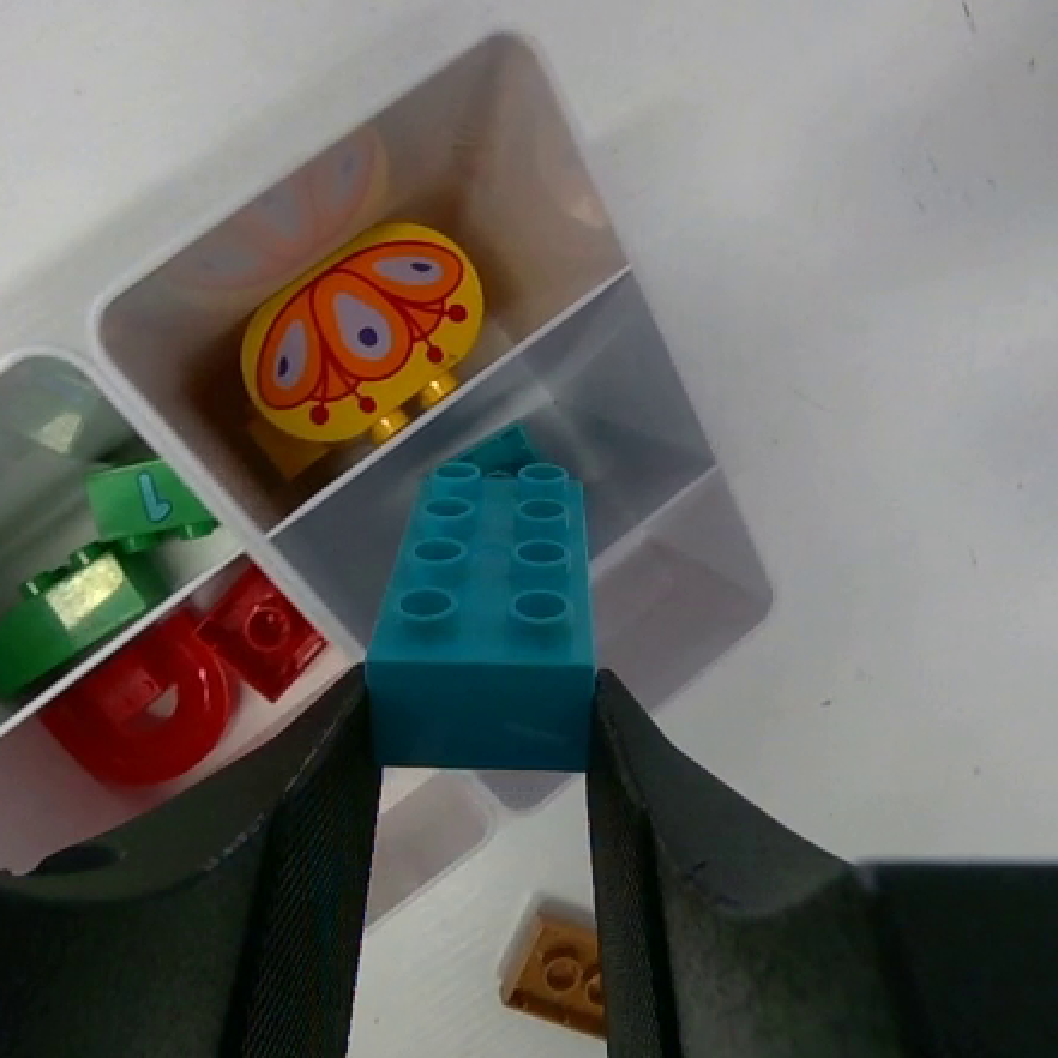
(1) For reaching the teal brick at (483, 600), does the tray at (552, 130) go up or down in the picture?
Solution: down
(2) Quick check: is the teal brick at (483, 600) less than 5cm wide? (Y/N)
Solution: Y
